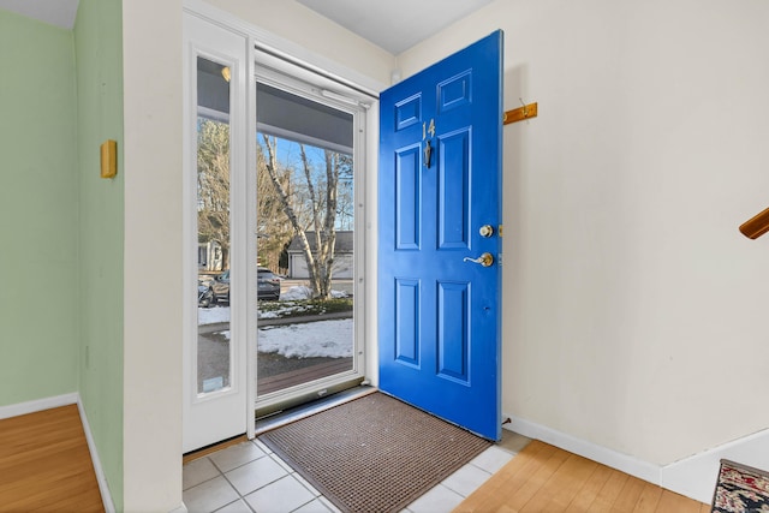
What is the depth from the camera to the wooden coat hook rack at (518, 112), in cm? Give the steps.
Edge pixels: (502, 117), (537, 108)
True span across the line of sight ≈ 19.8 cm
Span in pixels = √((537 − 502)² + (117 − 108)²) = 36 px
Focal length ≈ 360 px
Depth = focal length × true span / span in pixels = 360 × 19.8 / 36 = 198.0 cm
